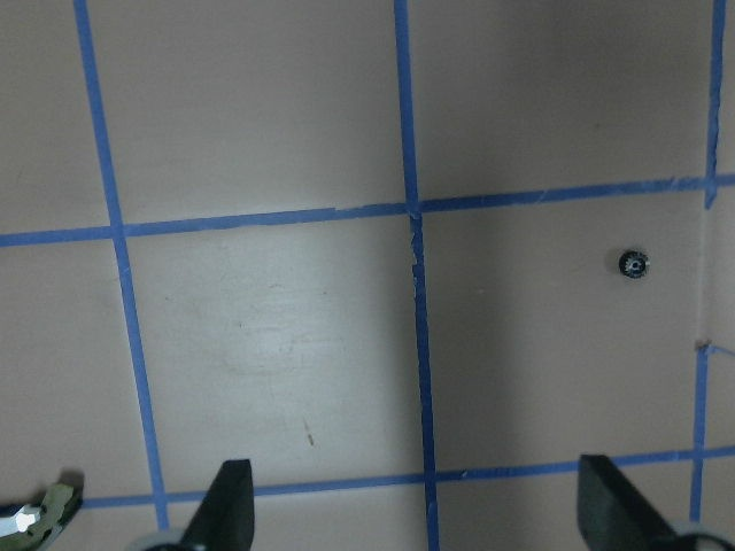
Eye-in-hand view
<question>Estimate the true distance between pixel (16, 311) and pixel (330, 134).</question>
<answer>Just about 30.0 centimetres.</answer>
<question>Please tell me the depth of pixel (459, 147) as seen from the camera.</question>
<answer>Roughly 42.5 centimetres.</answer>
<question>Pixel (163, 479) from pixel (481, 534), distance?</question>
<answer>I'd say 29.3 centimetres.</answer>
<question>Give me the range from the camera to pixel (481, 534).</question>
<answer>Roughly 49.0 centimetres from the viewpoint.</answer>
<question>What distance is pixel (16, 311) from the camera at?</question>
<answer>It's about 44.3 centimetres away.</answer>
